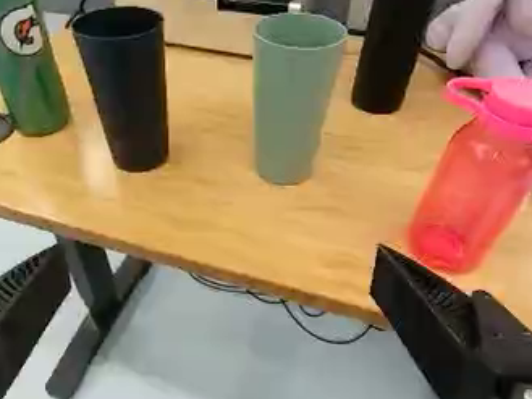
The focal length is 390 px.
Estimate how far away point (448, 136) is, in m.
0.50
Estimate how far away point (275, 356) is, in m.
0.87
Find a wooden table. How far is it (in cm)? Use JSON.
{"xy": [223, 207], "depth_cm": 39.9}
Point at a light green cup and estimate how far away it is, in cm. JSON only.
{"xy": [298, 92], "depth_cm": 34.8}
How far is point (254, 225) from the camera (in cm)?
38.1
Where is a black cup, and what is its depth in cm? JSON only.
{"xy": [122, 89], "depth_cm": 36.6}
